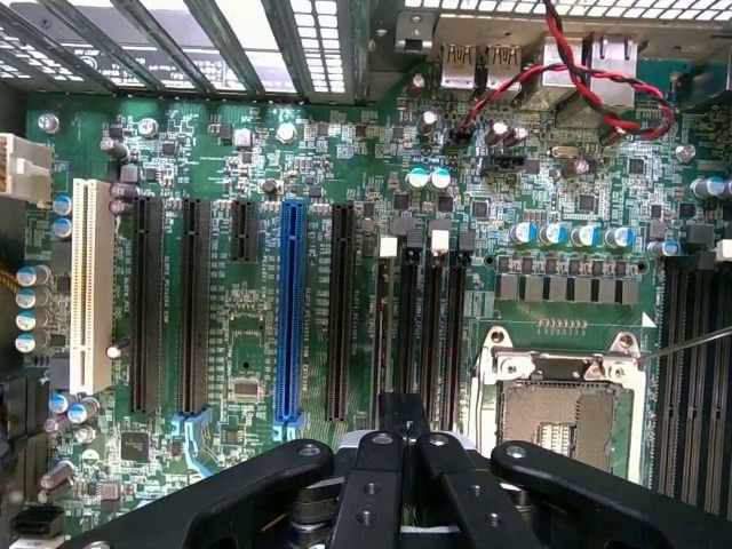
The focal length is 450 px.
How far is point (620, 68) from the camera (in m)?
0.16
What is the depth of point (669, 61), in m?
0.18
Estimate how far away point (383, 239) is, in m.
0.17
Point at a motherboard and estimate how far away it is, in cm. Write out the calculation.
Pixel: (268, 265)
Edges: (37, 316), (661, 267)
Size in the image = √((661 - 37)² + (316 - 267)²) = 626 px
True size ≈ 26.7 cm
Depth = focal length × true size / size in the image = 450 × 26.7 / 626 = 19.2 cm
